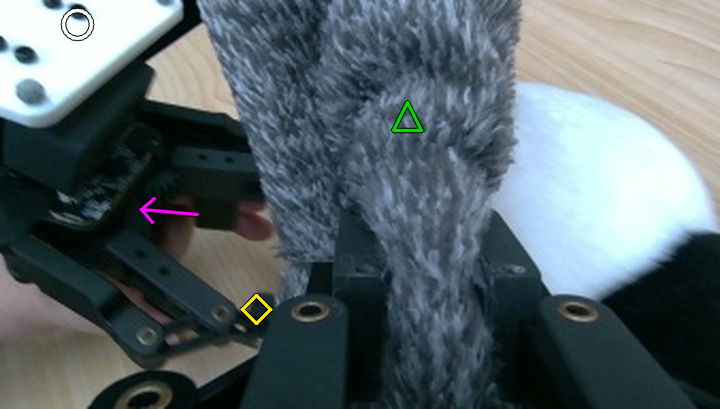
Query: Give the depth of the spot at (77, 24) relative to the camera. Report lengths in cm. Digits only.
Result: 13.3
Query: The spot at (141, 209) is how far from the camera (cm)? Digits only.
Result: 16.7
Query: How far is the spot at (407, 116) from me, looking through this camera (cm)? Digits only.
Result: 8.2
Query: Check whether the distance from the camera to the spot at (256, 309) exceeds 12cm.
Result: yes
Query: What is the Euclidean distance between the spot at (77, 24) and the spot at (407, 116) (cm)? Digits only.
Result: 10.7
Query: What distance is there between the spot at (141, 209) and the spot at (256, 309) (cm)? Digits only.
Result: 5.6
